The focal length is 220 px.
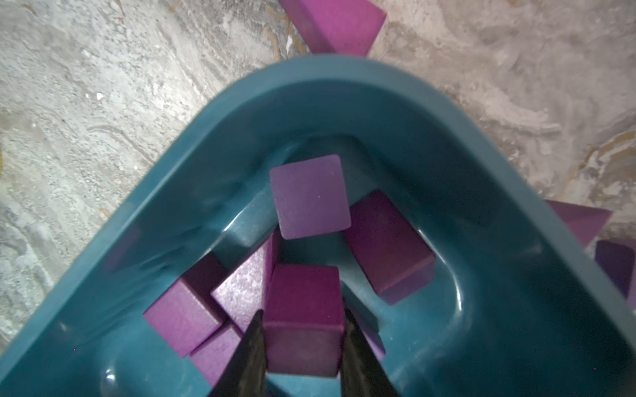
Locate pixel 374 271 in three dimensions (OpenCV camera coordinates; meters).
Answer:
(0.030, 0.031, 0.097)

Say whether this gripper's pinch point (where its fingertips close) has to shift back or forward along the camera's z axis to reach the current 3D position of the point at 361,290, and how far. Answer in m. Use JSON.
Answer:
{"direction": "forward", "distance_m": 0.032}

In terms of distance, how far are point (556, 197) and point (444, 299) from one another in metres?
0.076

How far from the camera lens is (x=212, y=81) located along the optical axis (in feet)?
0.395

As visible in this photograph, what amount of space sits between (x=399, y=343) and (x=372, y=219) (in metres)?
0.076

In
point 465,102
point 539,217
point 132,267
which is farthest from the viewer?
point 465,102

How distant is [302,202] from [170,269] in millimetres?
91

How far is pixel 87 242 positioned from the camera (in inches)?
5.46

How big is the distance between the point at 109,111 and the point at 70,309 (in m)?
0.102

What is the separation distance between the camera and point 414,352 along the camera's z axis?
12.7 cm

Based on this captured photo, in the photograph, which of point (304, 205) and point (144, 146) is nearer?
point (304, 205)

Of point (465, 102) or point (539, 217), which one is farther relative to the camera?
point (465, 102)

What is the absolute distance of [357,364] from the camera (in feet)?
0.215

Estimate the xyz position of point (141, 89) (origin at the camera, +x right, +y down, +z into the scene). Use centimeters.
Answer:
(-9.1, -5.5, 12.4)

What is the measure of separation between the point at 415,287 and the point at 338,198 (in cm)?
5.9

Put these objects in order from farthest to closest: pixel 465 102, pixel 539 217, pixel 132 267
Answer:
pixel 465 102
pixel 132 267
pixel 539 217

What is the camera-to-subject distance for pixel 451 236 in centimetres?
11.0

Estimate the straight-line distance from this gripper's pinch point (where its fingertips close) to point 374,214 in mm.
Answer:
55

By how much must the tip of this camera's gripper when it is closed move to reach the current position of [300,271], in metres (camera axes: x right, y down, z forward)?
(-0.003, -0.020, 0.001)

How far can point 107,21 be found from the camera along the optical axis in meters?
0.120

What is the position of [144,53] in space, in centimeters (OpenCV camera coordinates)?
(-8.7, -7.2, 12.1)

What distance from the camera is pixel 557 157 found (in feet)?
0.371

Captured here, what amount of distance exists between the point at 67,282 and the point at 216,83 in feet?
0.328

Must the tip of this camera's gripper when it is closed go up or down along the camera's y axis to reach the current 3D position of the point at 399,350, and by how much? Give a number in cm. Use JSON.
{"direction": "down", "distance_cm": 3.3}

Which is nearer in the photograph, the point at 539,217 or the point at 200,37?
the point at 539,217

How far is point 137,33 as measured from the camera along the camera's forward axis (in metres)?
0.120

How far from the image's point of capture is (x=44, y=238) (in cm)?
14.0
